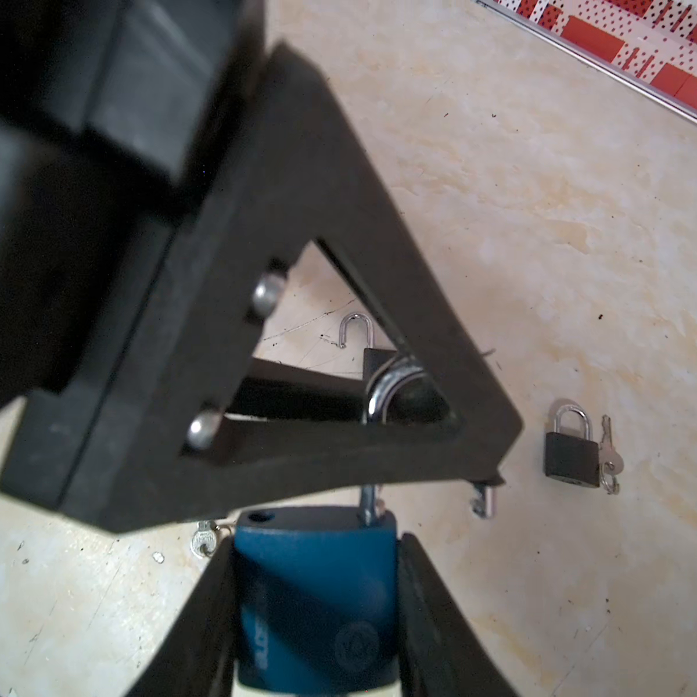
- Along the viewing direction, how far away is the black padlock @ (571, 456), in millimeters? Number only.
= 264
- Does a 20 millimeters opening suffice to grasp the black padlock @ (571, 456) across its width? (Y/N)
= N.
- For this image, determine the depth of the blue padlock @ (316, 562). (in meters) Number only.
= 0.083
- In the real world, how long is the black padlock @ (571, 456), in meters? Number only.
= 0.054
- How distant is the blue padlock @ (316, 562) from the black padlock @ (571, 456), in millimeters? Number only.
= 254
